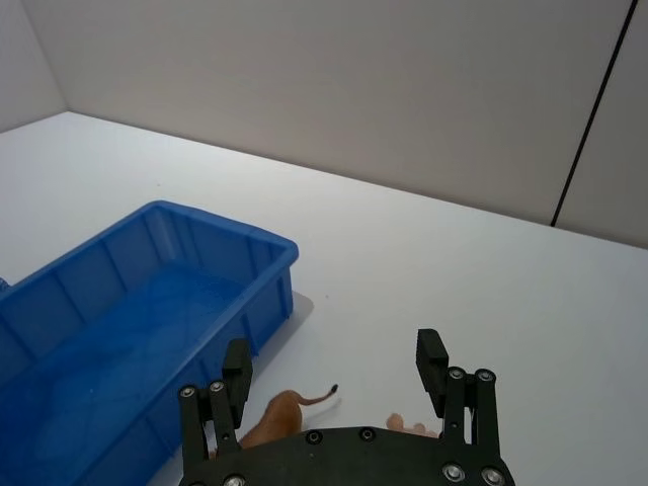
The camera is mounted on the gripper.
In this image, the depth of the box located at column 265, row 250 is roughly 349 mm.
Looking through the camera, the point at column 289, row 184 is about 557 mm away.
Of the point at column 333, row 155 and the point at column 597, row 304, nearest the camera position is the point at column 597, row 304.
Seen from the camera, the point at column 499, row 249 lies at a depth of 426 mm.
